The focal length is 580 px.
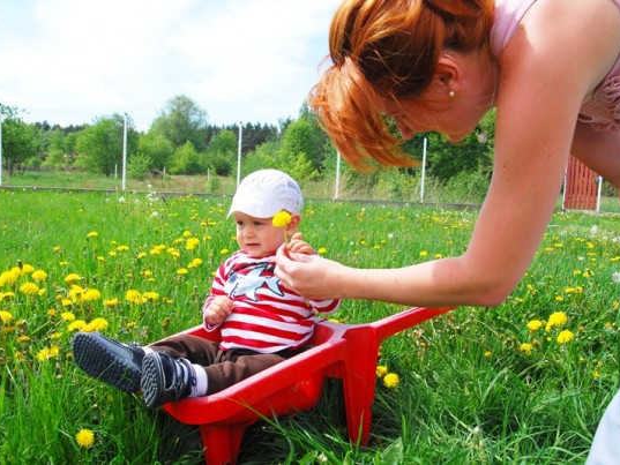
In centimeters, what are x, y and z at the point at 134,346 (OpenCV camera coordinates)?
(-47, 31, 158)

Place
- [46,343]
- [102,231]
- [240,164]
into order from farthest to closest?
[240,164]
[102,231]
[46,343]

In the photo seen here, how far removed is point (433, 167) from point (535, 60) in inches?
767

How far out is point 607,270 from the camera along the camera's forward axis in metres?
3.14

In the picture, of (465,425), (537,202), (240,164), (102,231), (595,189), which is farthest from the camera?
(595,189)

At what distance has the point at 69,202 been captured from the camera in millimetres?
6664

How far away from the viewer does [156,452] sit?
1.47m

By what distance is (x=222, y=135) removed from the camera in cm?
1573

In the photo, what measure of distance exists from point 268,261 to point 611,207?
54.6 ft

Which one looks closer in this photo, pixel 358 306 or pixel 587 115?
pixel 587 115

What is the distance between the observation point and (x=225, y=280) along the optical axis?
6.82 ft

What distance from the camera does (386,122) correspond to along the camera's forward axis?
1247mm

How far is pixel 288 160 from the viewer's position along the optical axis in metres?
17.5

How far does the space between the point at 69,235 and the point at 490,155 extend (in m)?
15.3

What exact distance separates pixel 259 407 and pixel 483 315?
1162mm

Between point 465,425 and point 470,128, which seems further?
point 465,425

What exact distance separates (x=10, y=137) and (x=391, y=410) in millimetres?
16084

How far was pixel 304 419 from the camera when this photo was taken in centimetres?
167

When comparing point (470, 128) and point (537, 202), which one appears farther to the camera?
point (470, 128)

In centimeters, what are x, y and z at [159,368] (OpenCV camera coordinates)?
(-36, 33, 142)

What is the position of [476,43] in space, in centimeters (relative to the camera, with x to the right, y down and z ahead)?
(30, -34, 103)

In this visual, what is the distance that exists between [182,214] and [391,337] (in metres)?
3.56

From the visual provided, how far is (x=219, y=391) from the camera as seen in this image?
1.53 metres
